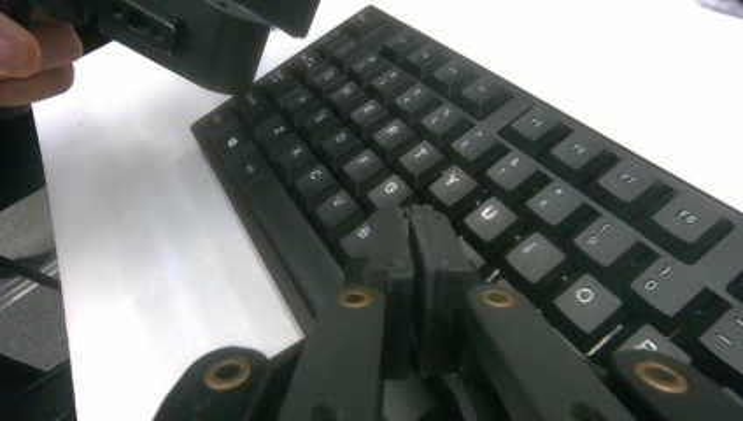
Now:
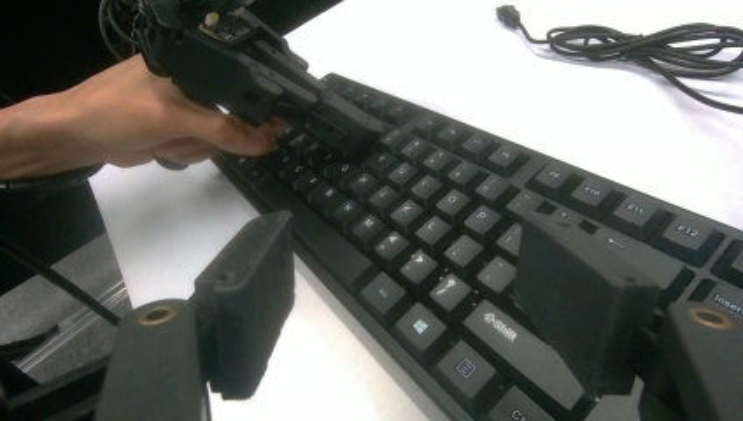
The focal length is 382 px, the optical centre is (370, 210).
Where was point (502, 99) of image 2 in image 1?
[641, 80]
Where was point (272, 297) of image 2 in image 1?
on the gripper
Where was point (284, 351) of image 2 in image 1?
out of view
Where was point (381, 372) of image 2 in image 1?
out of view
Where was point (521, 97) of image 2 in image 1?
[675, 81]
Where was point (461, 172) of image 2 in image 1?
[601, 239]
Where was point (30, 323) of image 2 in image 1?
[34, 239]
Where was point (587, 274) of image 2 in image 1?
on the gripper
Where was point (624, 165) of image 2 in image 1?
out of view
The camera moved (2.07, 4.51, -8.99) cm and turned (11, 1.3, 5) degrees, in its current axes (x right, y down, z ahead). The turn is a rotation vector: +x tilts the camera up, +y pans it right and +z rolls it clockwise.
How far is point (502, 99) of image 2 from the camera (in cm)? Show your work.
In image 1: (641, 80)
Lens distortion: small
With the camera's turn undone = (641, 80) rotated by (-11, -1.3, -5) degrees = (607, 138)
Parallax in x = 607 - 502 = 105 px
Pixels from centre = 607 - 370 = 237 px
Depth = (focal length * move right - pixels from centre * move ahead) / parallax = (382 * 2.07 - 237 * (-8.99)) / 105 = (790.74 - (-2130.63)) / 105 = 2921.37 / 105 = 27.8 cm
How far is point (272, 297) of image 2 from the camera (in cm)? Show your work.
In image 1: it moves with the camera, so can't triangulate
Estimated depth ≈ 8.1 cm
